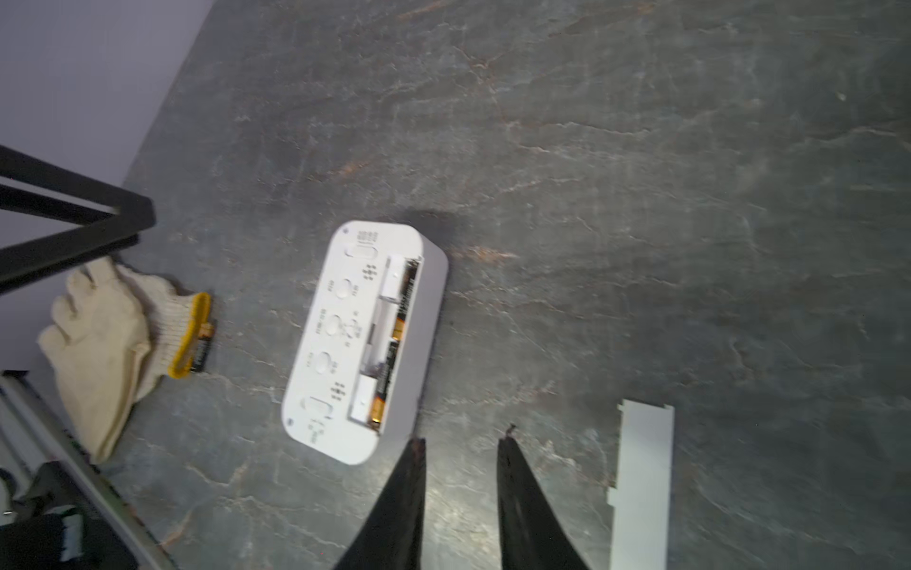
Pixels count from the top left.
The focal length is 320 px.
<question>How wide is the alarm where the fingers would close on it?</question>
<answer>Roughly 8.6 centimeters.</answer>
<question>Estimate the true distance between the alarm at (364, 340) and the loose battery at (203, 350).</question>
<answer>Straight line: 22.2 centimeters.</answer>
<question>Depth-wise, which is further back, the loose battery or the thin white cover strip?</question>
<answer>the loose battery</answer>
